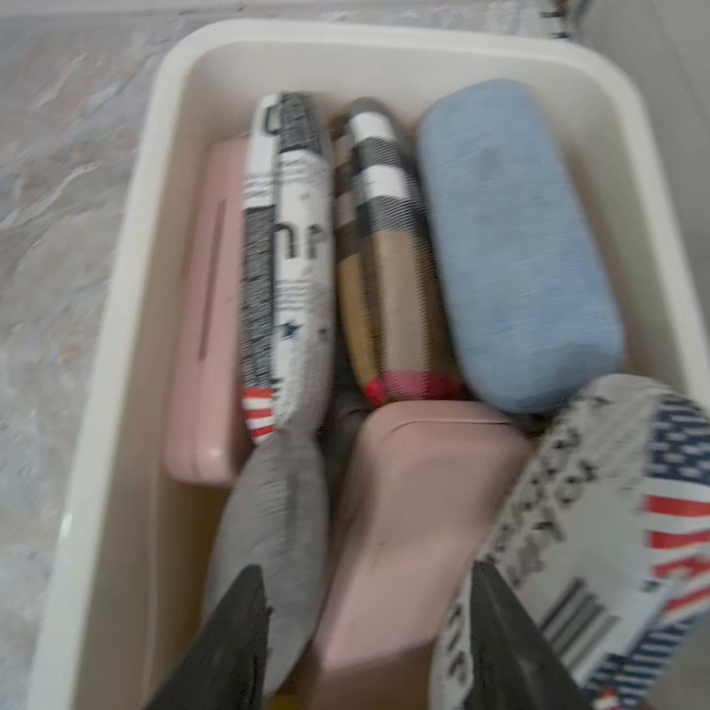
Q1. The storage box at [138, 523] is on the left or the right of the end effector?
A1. Left.

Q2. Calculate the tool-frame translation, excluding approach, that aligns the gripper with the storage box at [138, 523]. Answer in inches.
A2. 3.5 inches to the left and 2.5 inches down.

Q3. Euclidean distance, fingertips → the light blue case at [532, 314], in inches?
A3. 4.6 inches.

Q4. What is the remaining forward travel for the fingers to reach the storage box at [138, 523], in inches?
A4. 2.7 inches.

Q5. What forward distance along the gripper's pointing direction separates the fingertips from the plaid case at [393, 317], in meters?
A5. 0.113 meters.

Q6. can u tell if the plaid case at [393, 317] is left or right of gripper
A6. Right.

